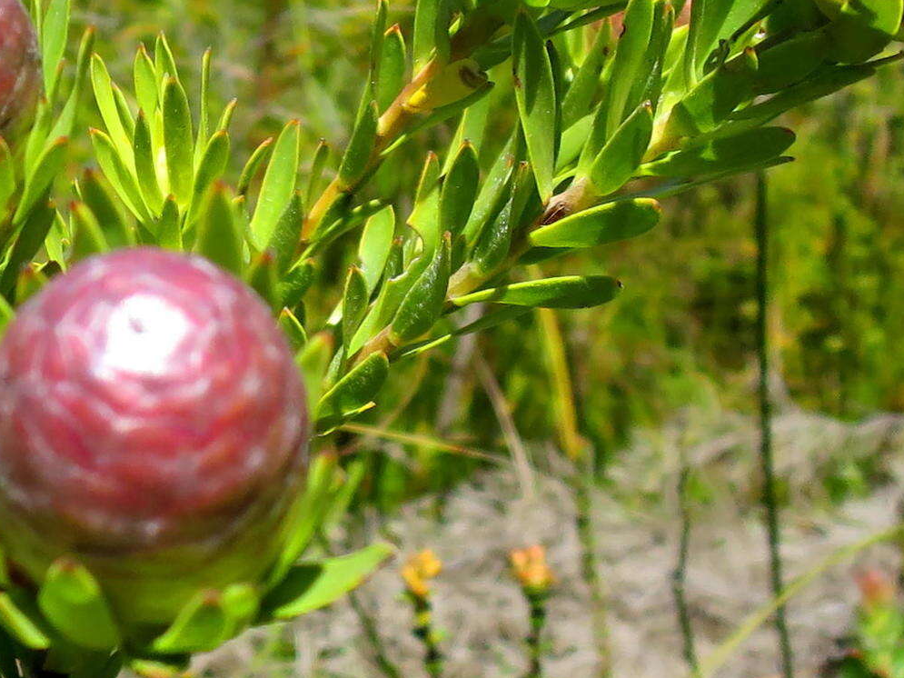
Operator: Please report the distance between the lens and the surface at x=482, y=7. Use cm. Use a full sentence.
Robot: As far as I can tell, the surface at x=482, y=7 is 31.4 centimetres from the camera.
Operator: how far the bracted cone @ x=144, y=430 from the surface at x=156, y=146
Use cm. Use a full sentence.
Robot: The distance from the bracted cone @ x=144, y=430 to the surface at x=156, y=146 is 7.9 centimetres.
Operator: Who's closer to the camera, the surface at x=273, y=454 or the surface at x=156, y=146? Use a full sentence.
Robot: Comparing the surface at x=273, y=454 and the surface at x=156, y=146, the smaller distance from the camera belongs to the surface at x=273, y=454.
Operator: Are the camera and the bracted cone @ x=144, y=430 more than 10 centimetres apart? (yes/no)
Robot: yes
Operator: Say the depth of the surface at x=250, y=443. Use cm. Use a full sentence.
Robot: The camera's distance to the surface at x=250, y=443 comes out to 23.8 centimetres.
